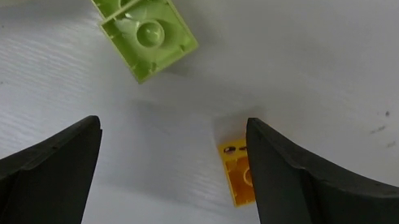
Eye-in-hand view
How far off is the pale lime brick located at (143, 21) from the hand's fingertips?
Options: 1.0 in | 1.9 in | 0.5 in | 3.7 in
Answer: 1.9 in
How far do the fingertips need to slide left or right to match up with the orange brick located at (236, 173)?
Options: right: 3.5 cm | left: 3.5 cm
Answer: right: 3.5 cm
